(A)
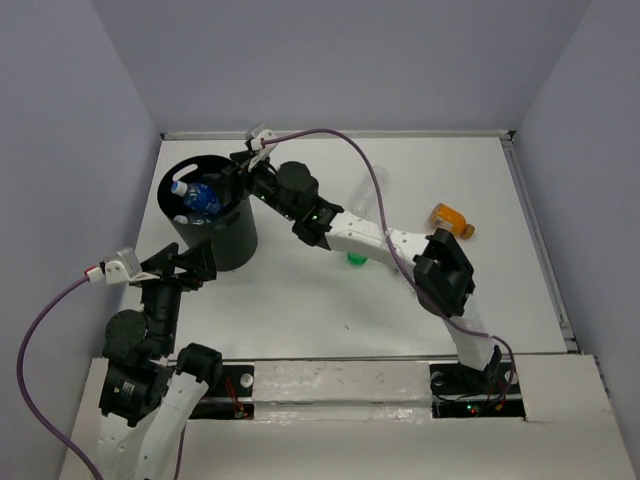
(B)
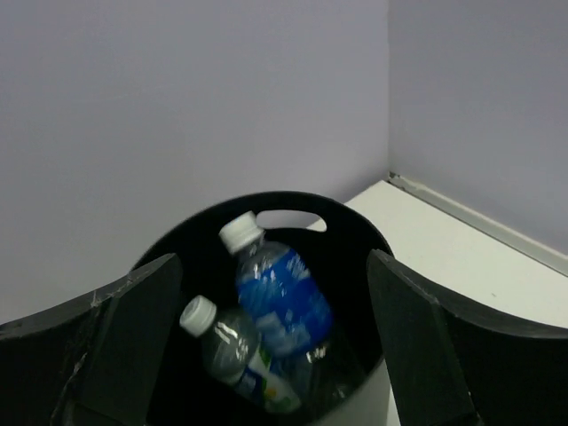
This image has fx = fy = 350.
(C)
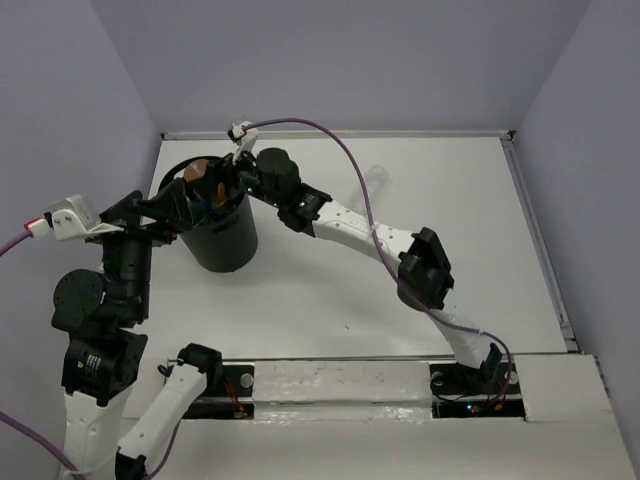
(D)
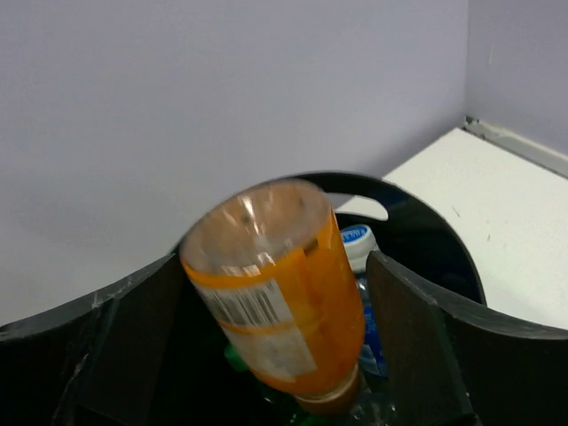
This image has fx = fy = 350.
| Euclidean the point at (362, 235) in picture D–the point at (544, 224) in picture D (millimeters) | 312 |
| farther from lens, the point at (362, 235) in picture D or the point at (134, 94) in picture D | point at (134, 94) in picture D |
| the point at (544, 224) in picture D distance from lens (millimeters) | 426 |
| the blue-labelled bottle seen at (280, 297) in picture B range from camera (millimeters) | 278 |
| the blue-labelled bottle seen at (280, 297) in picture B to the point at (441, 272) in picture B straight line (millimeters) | 320 |
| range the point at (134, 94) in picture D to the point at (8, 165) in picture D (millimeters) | 140 |
